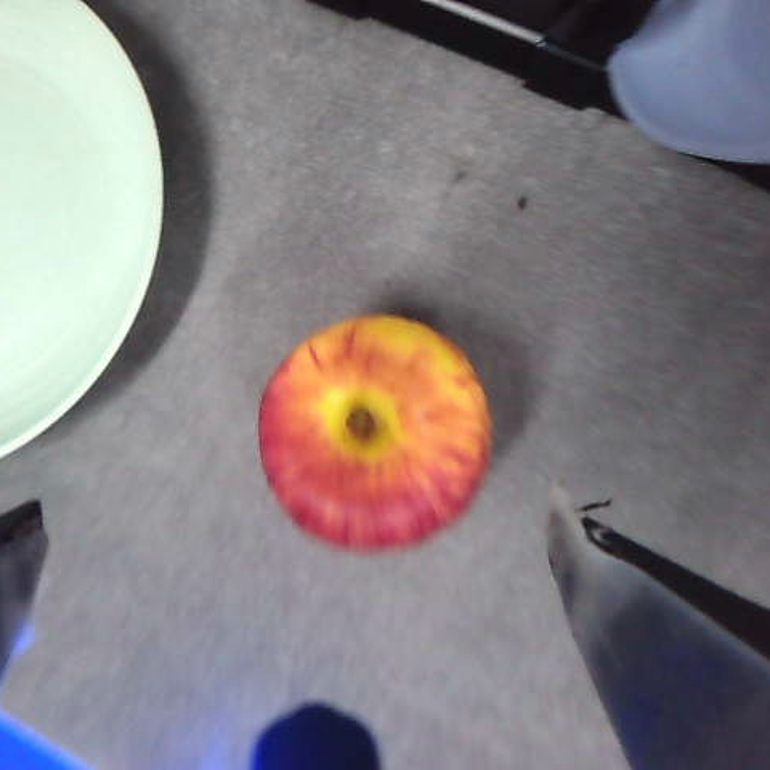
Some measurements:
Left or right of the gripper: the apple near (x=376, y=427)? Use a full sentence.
In this image, the apple near (x=376, y=427) sits on the gripper's right.
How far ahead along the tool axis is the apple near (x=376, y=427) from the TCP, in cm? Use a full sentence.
Depth-wise, along the approach, the apple near (x=376, y=427) lies in front of the fingers by 7.1 cm.
